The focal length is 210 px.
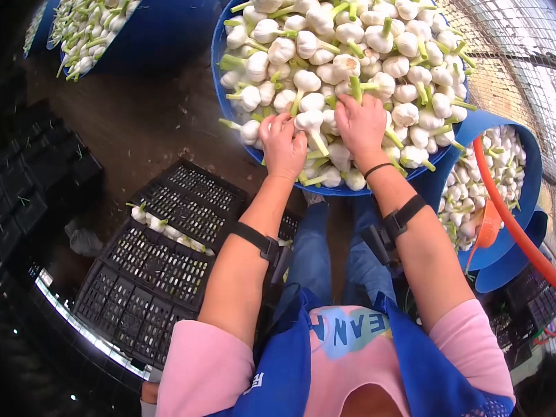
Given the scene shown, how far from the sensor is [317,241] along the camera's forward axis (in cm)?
71.5

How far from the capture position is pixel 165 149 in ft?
3.552

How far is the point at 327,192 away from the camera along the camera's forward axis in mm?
490

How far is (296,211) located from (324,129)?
808 mm

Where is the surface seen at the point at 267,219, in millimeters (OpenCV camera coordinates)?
(-16, 16, 326)

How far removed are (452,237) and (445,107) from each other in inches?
20.47

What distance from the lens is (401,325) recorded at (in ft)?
0.618

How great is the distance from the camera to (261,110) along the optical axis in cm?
42.4

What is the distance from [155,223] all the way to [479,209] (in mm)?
1187

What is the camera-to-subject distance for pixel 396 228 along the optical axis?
0.264 metres

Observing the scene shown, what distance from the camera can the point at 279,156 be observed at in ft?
1.210

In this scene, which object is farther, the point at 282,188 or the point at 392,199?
the point at 282,188

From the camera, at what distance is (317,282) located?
0.580 m

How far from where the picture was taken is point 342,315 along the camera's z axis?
0.842 feet

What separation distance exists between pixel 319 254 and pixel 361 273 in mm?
150

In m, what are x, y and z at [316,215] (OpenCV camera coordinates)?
(0.159, 0.031, 0.873)

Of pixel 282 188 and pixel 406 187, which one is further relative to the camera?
pixel 282 188

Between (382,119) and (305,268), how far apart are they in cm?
45.9

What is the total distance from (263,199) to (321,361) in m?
0.250

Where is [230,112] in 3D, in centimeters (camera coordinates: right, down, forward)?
(-11.2, -21.9, 44.4)
